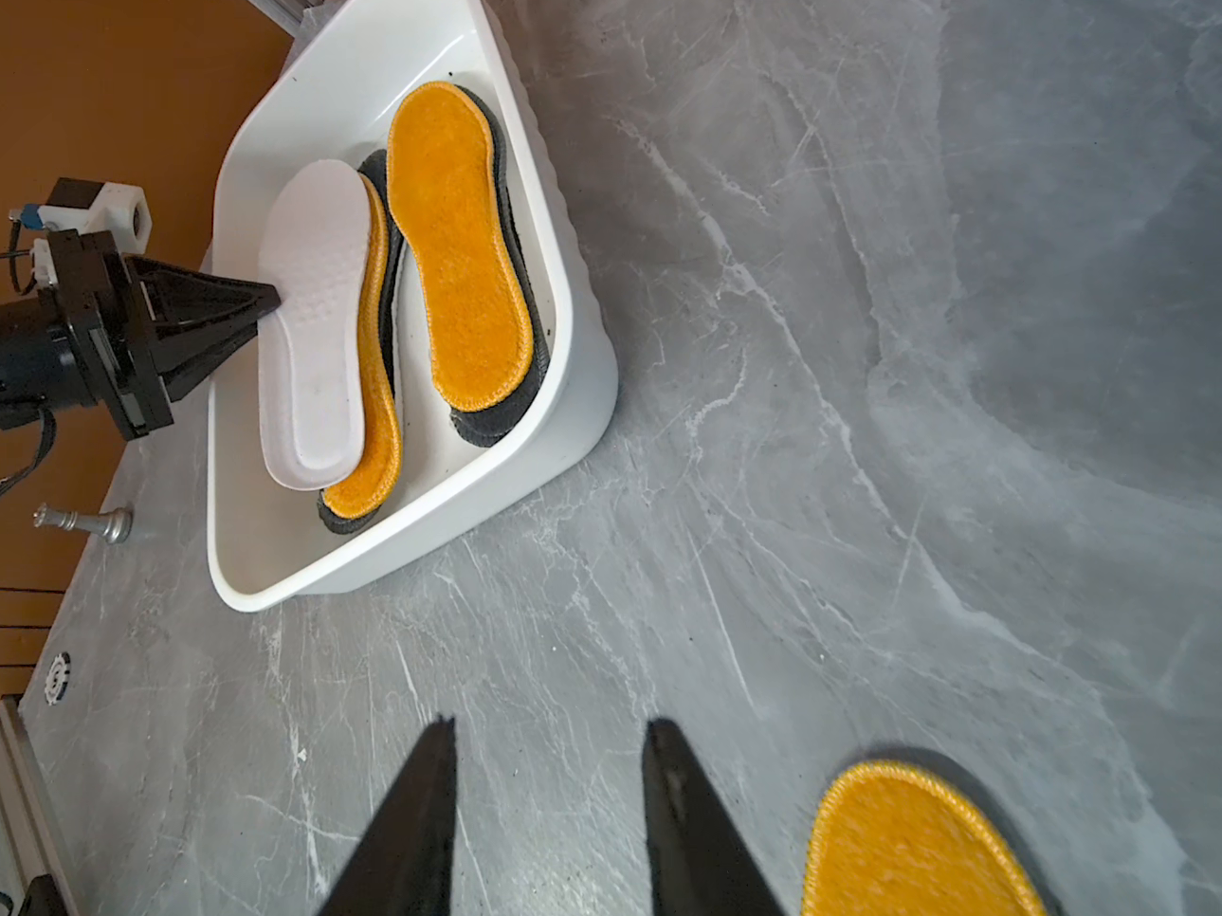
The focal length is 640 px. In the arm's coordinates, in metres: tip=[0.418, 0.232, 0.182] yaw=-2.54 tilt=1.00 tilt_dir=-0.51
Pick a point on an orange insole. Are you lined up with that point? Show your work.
Orange insole: at (445, 185)
Spot straight below the gripper: (827, 712)
Offset right in the picture ≈ -0.170 m
Offset up in the picture ≈ 0.266 m
Picture right, in the arm's axes = (cos(yaw), sin(yaw)) = (cos(-2.54), sin(-2.54)) = (-0.824, -0.566)
Picture up, in the arm's axes = (-sin(yaw), cos(yaw)) = (0.566, -0.824)
Move = offset right × picture right + offset up × picture up = -0.170 × (-0.824, -0.566) + 0.266 × (0.566, -0.824) = (0.291, -0.123) m
Target = tip + move = (0.418, 0.232) + (0.291, -0.123) = (0.709, 0.109) m
Length of the move = √(0.291² + (-0.123)²) = 0.316 m
Lined up (within 0.02 m)? 0.316 ≥ 0.02, so no
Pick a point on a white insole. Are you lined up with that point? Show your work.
White insole: at (318, 221)
Spot straight below the gripper: (827, 712)
Offset right in the picture ≈ -0.275 m
Offset up in the picture ≈ 0.278 m
Picture right, in the arm's axes = (cos(yaw), sin(yaw)) = (cos(-2.54), sin(-2.54)) = (-0.824, -0.566)
Picture up, in the arm's axes = (-sin(yaw), cos(yaw)) = (0.566, -0.824)
Move = offset right × picture right + offset up × picture up = -0.275 × (-0.824, -0.566) + 0.278 × (0.566, -0.824) = (0.384, -0.073) m
Target = tip + move = (0.418, 0.232) + (0.384, -0.073) = (0.802, 0.159) m
Length of the move = √(0.384² + (-0.073)²) = 0.391 m
Lined up (within 0.02 m)? 0.391 ≥ 0.02, so no
